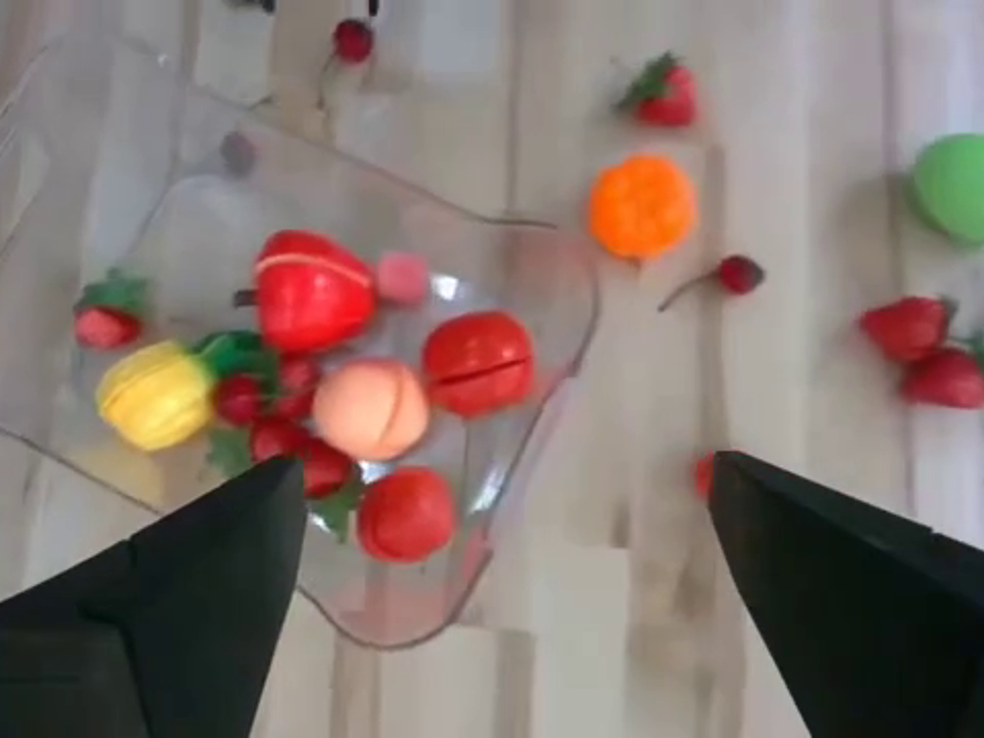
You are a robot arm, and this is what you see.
Input: Looking at this shot, is the yellow fruit located at (156, 394) on the right side of the fingertips?
Output: no
Input: Does shifting the red apple located at (314, 292) leftward increase its distance from the gripper?
Output: yes
Input: Hey, if I nudge the gripper 40 cm forward, are the fingertips going to end up past the red apple located at (314, 292)?
Output: yes
Input: Along the gripper's pointing axis, does a displacement of 40 cm bring the fingertips beyond the plane level with the yellow fruit located at (156, 394)?
Output: yes
